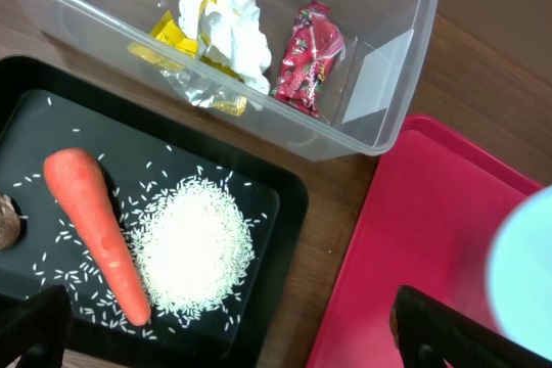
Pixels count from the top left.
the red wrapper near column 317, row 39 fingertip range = 30 centimeters.
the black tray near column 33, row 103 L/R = Left.
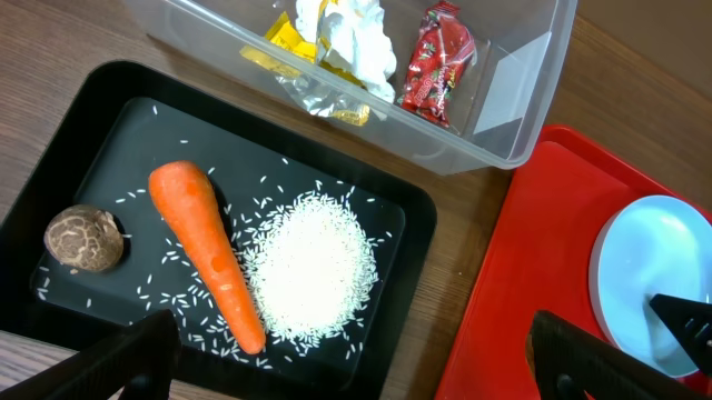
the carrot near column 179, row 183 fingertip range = 20 centimeters.
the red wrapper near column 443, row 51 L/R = Right.
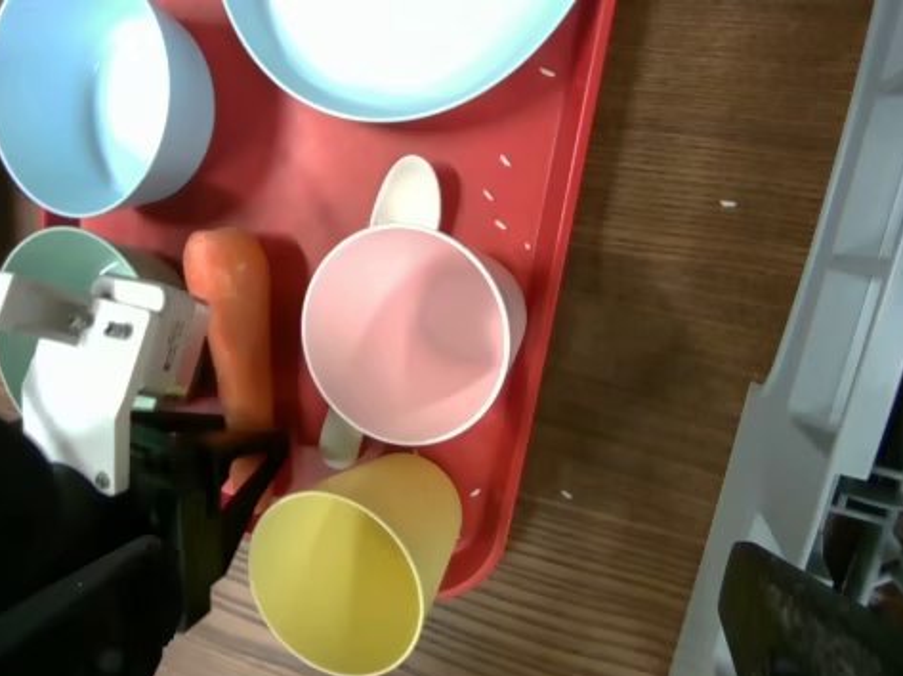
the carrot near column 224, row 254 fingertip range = 23 centimeters.
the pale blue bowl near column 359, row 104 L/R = Left.
